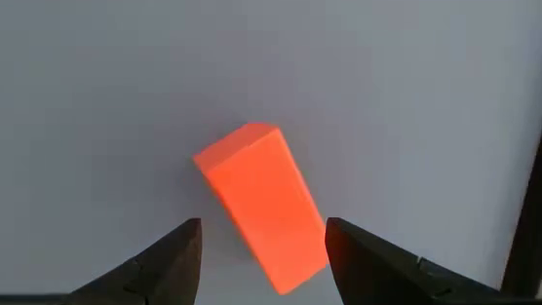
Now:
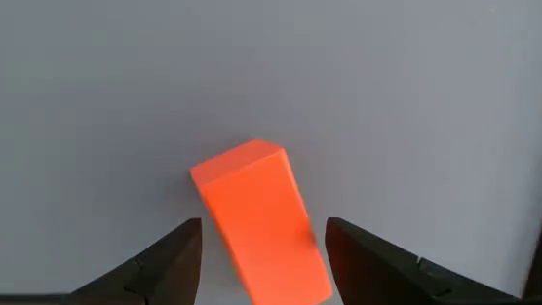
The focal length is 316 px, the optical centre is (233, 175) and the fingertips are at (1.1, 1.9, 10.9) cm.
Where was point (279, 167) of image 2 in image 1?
[276, 147]
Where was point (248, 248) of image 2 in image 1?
[256, 224]
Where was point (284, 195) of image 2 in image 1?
[284, 174]
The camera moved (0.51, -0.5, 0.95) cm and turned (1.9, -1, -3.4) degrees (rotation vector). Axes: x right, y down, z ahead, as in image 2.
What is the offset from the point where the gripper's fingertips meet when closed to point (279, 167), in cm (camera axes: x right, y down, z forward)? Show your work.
In image 1: (276, 147)
Lens distortion: small
With the camera's turn undone = (276, 147) rotated by (-1.9, 1, 3.4) degrees = (283, 160)
Parallax in y = 160 - 167 = -7 px, too small to triangulate
Depth by eye: about 9.8 cm
Right of the camera = (x - centre x) * depth / focal length = (279 - 233) * 9.8 / 316 = 1.4 cm
Down from the camera = (y - centre y) * depth / focal length = (167 - 175) * 9.8 / 316 = -0.2 cm
Offset = (right, down, depth) - fingertips = (1.4, -0.2, 9.8) - (1.1, 1.9, 10.9) = (0.3, -2.1, -1.1) cm
Between the fingers? no
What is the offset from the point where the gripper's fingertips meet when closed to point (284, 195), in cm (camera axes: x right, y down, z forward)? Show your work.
In image 1: (284, 174)
Lens distortion: small
With the camera's turn undone = (284, 174) rotated by (-1.9, 1, 3.4) degrees = (289, 188)
Parallax in y = 188 - 195 = -7 px, too small to triangulate
Depth by eye: about 10.1 cm
Right of the camera = (x - centre x) * depth / focal length = (284 - 233) * 10.1 / 316 = 1.6 cm
Down from the camera = (y - centre y) * depth / focal length = (195 - 175) * 10.1 / 316 = 0.6 cm
Offset = (right, down, depth) - fingertips = (1.6, 0.6, 10.1) - (1.1, 1.9, 10.9) = (0.5, -1.3, -0.8) cm
Between the fingers? maybe
